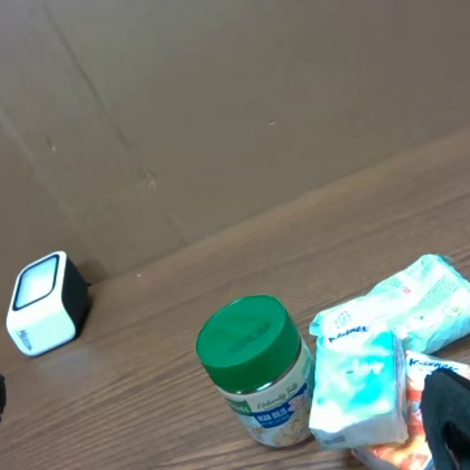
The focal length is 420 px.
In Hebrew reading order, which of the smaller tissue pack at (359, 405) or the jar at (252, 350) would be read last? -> the jar
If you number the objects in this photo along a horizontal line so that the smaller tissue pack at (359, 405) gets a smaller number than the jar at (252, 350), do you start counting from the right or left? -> right
